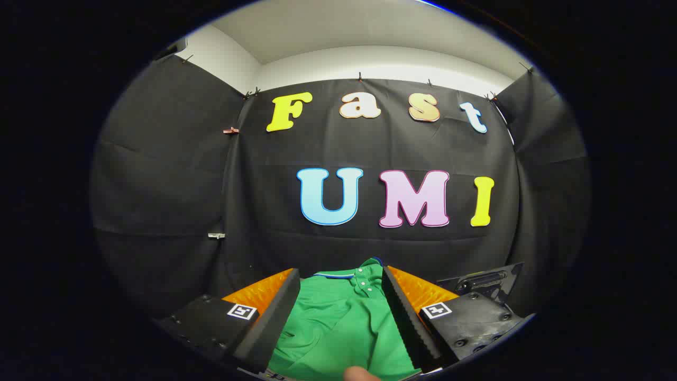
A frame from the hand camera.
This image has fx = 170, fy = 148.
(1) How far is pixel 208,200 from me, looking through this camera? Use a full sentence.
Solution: The depth at pixel 208,200 is 73.6 centimeters.
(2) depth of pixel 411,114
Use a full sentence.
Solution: From the viewpoint of this photo, pixel 411,114 is 83.4 centimeters away.
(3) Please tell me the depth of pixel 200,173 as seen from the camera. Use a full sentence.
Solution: The distance between the lens and pixel 200,173 is 66.8 centimeters.
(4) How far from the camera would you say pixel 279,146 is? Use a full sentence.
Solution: In this image, the depth of pixel 279,146 is roughly 89.3 centimeters.
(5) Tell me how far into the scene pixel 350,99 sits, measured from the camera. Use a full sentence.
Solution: The depth at pixel 350,99 is 88.9 centimeters.
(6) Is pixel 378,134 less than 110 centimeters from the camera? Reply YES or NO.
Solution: YES.
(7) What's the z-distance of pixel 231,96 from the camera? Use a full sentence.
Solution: From the lens, pixel 231,96 is about 78.3 centimeters away.
